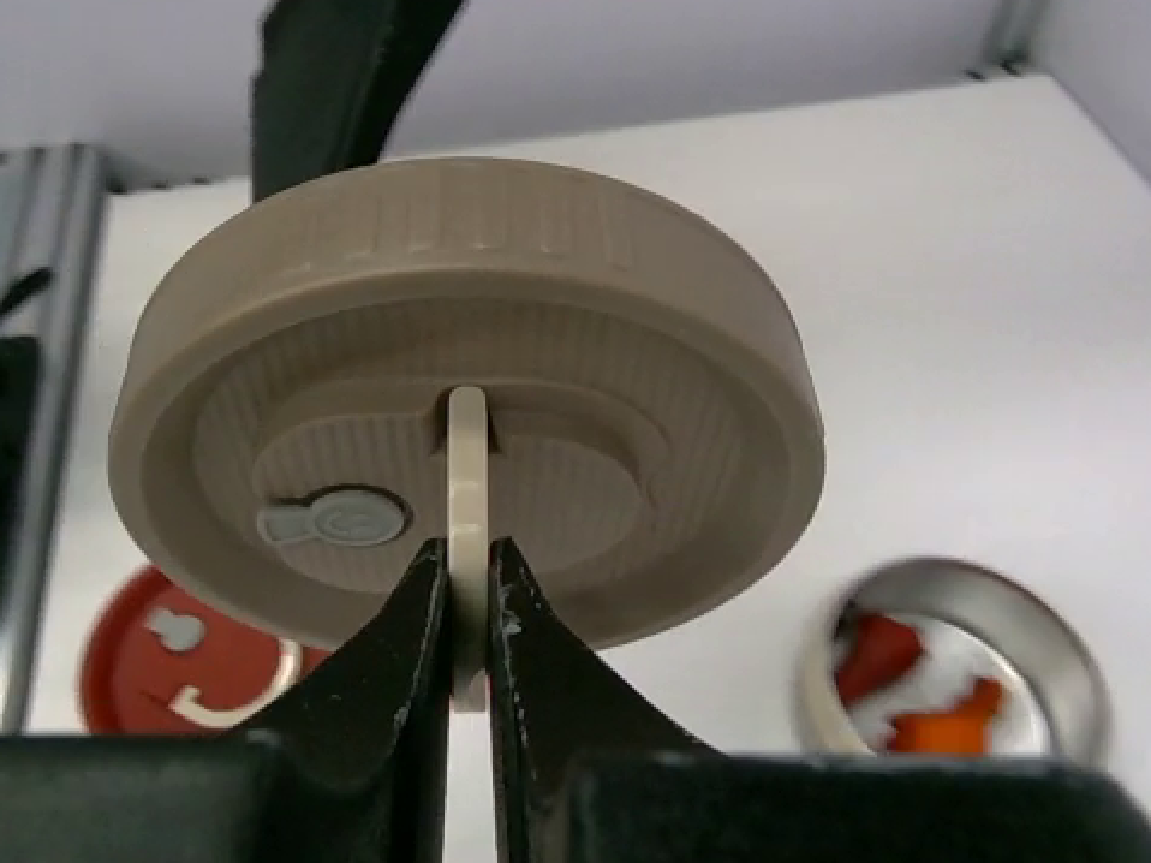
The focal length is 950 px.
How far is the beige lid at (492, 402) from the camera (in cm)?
13.3
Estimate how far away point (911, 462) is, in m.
0.493
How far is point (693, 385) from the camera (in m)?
0.137
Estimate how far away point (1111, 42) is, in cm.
66.0
